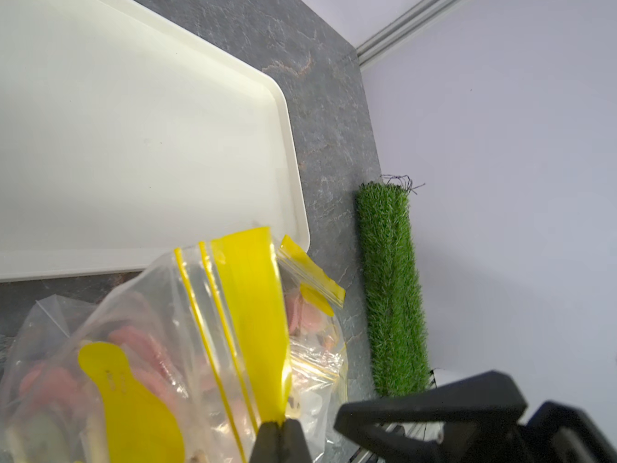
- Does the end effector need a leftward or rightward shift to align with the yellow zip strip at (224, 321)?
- left
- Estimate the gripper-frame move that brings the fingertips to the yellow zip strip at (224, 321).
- left 0.6 inches, then up 1.3 inches, then forward 0.5 inches
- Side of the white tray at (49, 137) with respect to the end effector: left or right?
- left
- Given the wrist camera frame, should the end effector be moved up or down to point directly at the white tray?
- up
